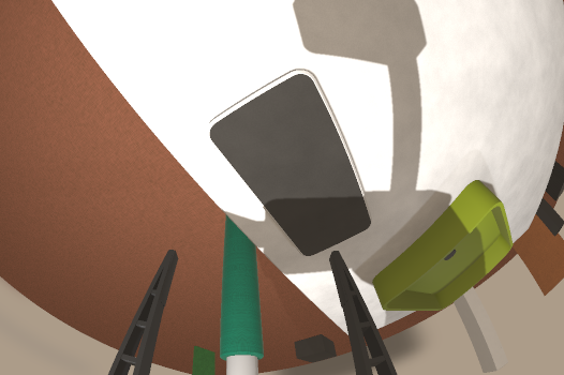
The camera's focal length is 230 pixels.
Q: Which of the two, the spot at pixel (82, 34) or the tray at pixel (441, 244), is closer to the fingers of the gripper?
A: The spot at pixel (82, 34).
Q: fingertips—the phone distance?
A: 6.2 cm.
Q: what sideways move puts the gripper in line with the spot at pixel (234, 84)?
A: 1.1 cm left.
